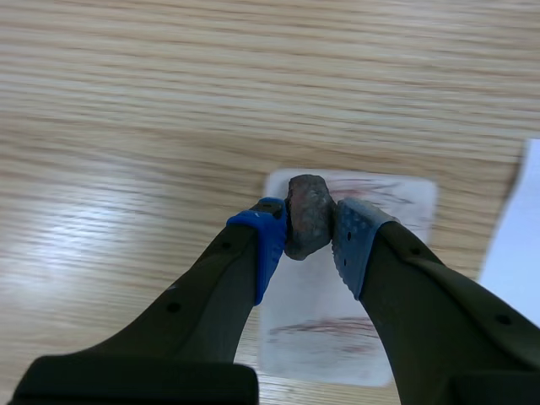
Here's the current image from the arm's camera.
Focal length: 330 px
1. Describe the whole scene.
A black gripper with blue pads pinches a rough brownish-grey stone over a white tile with reddish-brown marks on it. The tile lies on a light wood-grain surface, and part of a plain white object shows at the right edge.
2. is the mineral at [305, 200] closer than 7 centimetres to the camera
(yes/no)
no
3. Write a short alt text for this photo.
A gripper with blue fingertips holds a small dark stone above a white tile marked with reddish streaks.
4. Give me the range from the camera to the streak plate at [320, 337]. Reply in plain English.
It's roughly 14.0 centimetres from the lens.
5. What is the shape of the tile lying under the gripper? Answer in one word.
Rectangular
